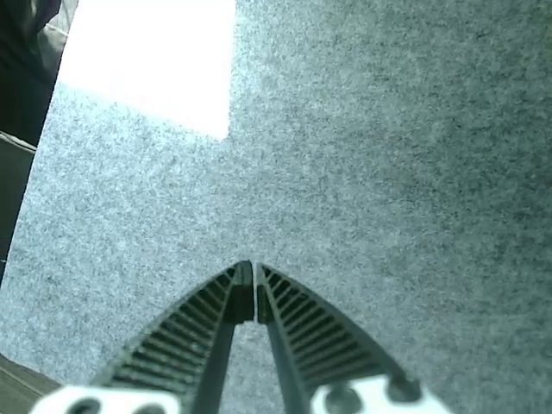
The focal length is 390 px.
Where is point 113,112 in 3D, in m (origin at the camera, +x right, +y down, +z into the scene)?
(-0.111, -0.065, 0.282)

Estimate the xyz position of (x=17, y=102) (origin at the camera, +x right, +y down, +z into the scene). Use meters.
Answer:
(-0.279, -0.113, 0.439)

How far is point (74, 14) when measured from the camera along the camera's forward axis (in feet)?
0.937

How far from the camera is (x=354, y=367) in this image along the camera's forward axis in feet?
0.276

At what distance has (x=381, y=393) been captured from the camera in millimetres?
74

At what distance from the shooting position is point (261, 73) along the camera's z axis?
25.9 centimetres

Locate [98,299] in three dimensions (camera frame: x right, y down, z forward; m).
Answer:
(-0.125, 0.071, 0.290)

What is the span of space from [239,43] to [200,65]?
0.030 metres

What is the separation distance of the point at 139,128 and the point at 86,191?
62 millimetres

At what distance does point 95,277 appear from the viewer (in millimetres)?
290

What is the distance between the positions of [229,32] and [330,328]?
223mm

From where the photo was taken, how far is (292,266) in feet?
0.860

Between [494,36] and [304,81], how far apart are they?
11.3 cm

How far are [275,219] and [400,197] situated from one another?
0.266ft

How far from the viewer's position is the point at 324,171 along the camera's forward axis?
0.255 meters

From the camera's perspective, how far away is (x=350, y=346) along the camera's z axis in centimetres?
9.1

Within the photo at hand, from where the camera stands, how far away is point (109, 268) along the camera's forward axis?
0.944 ft

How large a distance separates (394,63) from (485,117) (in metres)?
0.063
